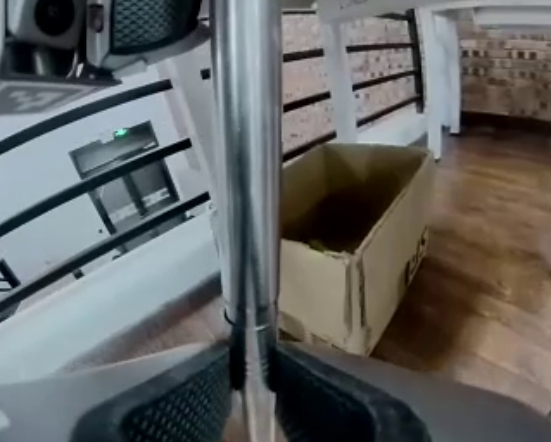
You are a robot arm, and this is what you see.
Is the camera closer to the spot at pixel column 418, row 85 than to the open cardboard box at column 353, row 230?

no

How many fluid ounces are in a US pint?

There are 16 US fluid ounces in a US pint.

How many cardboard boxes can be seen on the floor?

There is one cardboard box on the floor.

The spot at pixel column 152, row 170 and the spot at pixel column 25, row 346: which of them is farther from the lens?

spot at pixel column 152, row 170

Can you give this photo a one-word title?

Indoors

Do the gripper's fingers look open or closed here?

The gripper looks closed, with its two dark textured fingers brought together around a metal pole.

